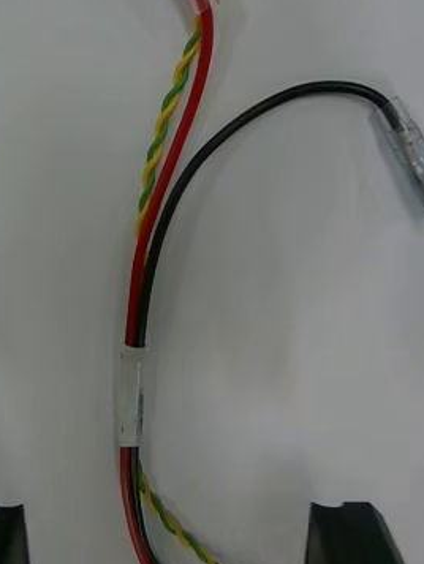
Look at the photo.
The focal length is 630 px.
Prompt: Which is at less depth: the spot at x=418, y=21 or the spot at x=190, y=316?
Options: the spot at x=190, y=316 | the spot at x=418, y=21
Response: the spot at x=418, y=21

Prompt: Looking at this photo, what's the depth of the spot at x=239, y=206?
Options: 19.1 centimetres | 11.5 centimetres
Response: 11.5 centimetres

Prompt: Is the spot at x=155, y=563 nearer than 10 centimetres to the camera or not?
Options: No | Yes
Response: No

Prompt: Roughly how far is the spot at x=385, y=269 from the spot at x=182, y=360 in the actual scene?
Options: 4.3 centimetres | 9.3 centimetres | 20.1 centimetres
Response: 4.3 centimetres

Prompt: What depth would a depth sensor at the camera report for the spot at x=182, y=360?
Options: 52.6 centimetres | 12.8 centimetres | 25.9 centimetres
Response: 12.8 centimetres

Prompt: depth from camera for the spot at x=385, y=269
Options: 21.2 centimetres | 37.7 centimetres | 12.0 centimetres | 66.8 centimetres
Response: 12.0 centimetres

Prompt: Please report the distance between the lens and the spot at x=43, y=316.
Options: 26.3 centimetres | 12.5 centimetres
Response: 12.5 centimetres

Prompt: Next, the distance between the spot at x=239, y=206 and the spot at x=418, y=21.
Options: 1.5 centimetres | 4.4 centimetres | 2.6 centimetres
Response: 4.4 centimetres

